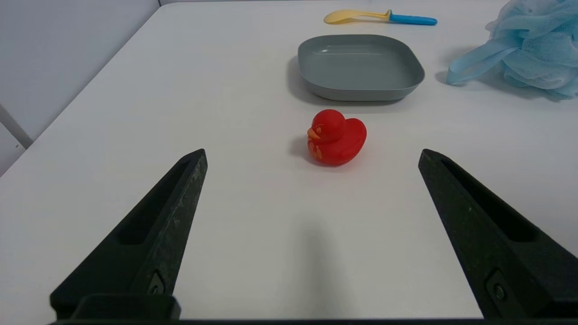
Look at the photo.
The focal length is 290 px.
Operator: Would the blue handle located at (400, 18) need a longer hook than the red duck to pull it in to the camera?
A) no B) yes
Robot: B
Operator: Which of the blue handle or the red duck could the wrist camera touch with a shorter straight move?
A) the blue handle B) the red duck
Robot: B
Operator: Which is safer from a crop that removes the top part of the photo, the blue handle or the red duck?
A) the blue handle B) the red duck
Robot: B
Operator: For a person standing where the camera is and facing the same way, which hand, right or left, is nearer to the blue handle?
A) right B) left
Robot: A
